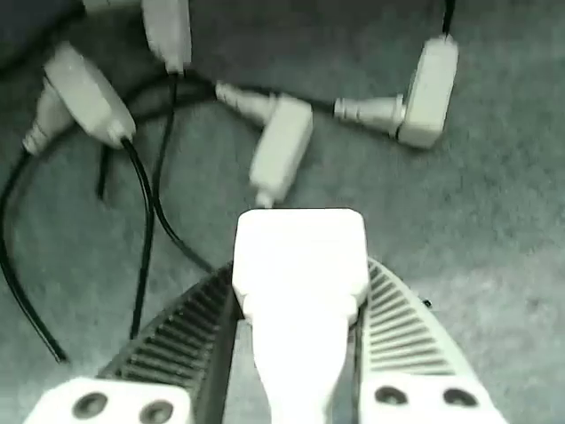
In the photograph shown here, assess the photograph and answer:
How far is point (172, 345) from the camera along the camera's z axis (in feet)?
0.297

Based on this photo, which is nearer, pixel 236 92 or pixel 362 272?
pixel 362 272

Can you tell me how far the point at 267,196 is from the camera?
0.226 metres

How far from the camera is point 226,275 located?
0.122m

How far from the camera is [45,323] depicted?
0.239 m

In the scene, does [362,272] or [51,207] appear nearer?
[362,272]

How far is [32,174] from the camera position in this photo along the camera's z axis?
0.250 meters

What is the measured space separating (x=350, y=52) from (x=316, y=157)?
6.9 cm

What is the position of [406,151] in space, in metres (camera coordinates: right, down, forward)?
(0.076, -0.037, 0.247)

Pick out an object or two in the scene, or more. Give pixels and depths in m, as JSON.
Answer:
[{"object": "white block", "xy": [426, 80], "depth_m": 0.219}, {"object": "grey plug boot", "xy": [367, 113], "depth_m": 0.235}]

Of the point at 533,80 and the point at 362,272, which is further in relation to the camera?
the point at 533,80

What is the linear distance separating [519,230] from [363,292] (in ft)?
0.601

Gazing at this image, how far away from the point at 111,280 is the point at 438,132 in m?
0.208

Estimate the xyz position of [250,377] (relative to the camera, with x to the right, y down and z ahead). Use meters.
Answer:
(-0.018, 0.095, 0.232)

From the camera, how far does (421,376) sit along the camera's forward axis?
0.259 ft

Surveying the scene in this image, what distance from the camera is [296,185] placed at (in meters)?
0.246

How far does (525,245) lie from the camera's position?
0.787 ft
